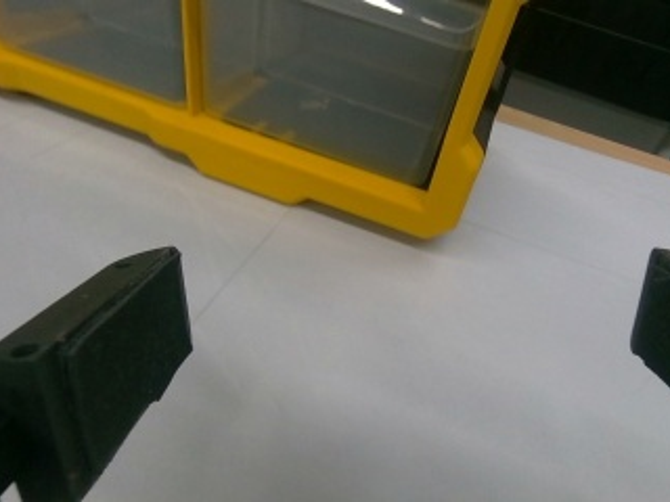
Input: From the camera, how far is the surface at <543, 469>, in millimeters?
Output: Approximately 138 millimeters.
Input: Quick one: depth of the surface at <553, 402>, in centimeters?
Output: Depth: 15.8 centimeters.
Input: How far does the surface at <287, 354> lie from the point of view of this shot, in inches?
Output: 6.3 inches.
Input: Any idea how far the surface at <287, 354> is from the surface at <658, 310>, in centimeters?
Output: Straight line: 11.3 centimeters.
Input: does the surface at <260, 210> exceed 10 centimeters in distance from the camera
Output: yep
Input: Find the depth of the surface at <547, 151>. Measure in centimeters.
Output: 31.2 centimeters from the camera.
